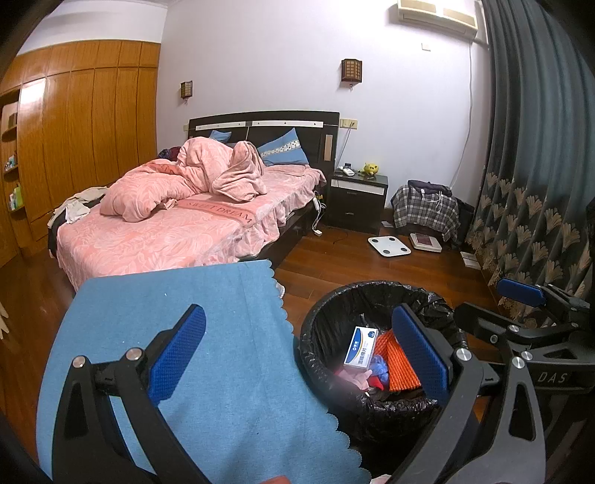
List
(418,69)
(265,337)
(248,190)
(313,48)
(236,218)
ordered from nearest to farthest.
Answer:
1. (265,337)
2. (236,218)
3. (248,190)
4. (418,69)
5. (313,48)

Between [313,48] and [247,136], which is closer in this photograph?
[313,48]

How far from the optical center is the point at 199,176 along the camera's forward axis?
1.26 metres

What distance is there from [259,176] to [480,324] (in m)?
1.34

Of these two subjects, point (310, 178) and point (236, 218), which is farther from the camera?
point (310, 178)

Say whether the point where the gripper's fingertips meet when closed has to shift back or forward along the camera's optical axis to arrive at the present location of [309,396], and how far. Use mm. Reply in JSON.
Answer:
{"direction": "forward", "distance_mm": 171}

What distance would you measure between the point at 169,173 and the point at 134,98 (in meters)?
2.47

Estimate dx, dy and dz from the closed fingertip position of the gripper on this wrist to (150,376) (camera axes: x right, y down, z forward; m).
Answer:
(-0.046, 0.006, -0.080)

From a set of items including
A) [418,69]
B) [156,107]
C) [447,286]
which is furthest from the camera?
[156,107]

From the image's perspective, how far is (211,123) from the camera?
238.4cm

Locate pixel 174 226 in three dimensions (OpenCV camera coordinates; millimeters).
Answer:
(-551, -84, 904)

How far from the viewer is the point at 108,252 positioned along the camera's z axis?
669 millimetres

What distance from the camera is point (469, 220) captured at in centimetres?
167.3

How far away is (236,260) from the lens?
3.327 feet

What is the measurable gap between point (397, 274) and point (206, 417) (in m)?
1.46

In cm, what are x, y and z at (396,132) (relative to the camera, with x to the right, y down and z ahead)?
(90.6, -104.9, 181.9)

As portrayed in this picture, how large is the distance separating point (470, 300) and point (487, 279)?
0.33 meters

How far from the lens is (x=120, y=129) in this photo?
2.15m

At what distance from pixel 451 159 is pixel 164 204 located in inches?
91.79

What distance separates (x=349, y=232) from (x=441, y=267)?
851mm

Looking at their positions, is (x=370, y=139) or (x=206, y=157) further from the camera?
(x=370, y=139)

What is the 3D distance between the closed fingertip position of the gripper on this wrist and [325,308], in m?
0.35

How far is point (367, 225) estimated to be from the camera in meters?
1.93

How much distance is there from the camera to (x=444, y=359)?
0.219ft

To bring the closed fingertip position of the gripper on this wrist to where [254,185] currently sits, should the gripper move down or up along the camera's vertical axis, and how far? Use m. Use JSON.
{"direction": "up", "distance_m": 0.368}

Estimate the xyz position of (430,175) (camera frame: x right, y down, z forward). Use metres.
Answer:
(1.247, -0.665, 1.850)

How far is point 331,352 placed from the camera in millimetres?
459
